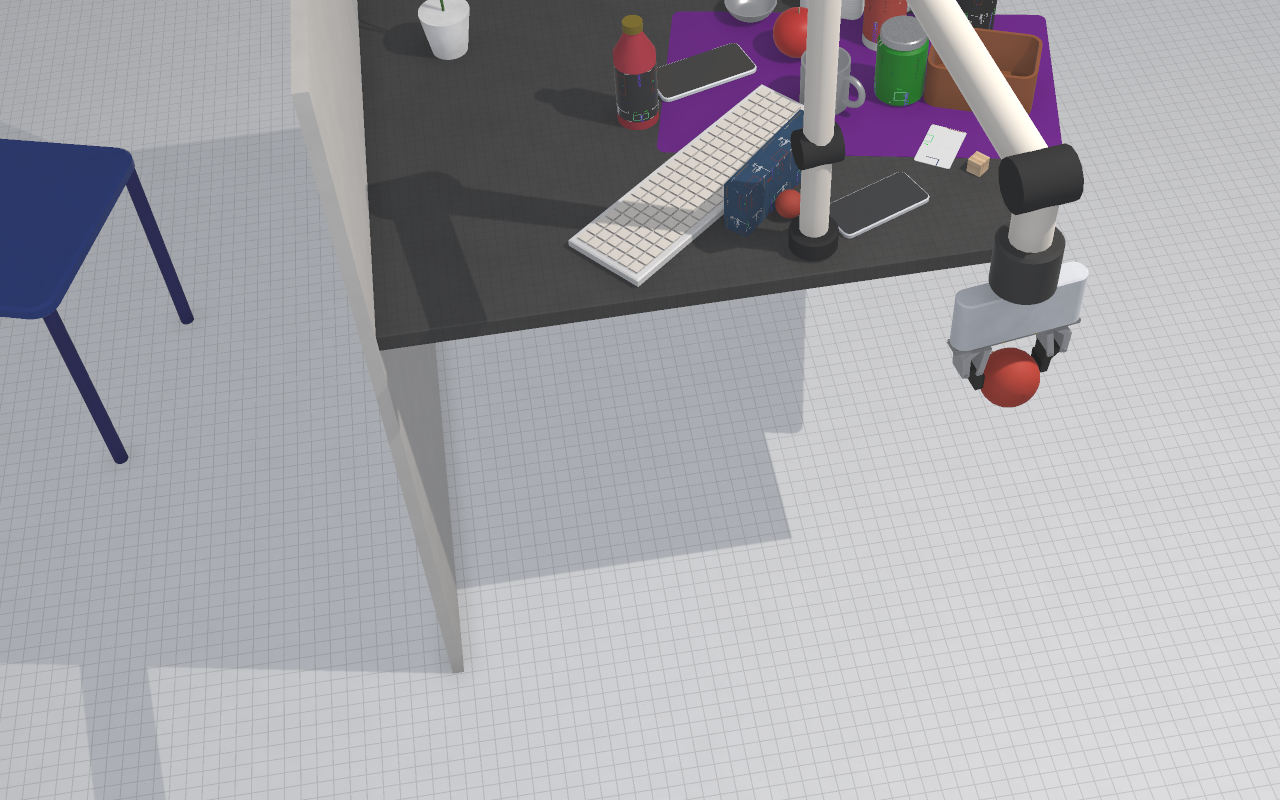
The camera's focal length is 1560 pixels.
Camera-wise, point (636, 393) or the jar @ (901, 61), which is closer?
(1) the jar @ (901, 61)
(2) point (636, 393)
1

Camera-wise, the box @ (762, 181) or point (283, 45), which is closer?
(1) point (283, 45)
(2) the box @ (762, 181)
2

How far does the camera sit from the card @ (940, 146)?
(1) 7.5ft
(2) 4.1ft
1

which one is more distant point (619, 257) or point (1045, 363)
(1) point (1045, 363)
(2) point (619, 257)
2

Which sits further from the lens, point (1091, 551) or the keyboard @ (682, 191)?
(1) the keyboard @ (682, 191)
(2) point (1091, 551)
2

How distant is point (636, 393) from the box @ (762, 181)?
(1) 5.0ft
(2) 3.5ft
2

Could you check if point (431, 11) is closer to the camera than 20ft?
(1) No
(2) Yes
2

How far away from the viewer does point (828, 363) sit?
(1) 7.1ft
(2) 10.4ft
2

